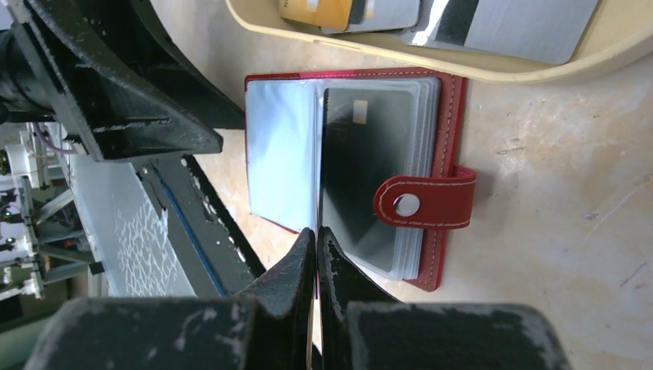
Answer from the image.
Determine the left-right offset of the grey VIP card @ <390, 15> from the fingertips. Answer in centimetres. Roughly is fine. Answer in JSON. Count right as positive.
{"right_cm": 3}
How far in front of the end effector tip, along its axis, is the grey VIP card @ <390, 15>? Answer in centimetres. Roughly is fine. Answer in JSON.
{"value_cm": 7}
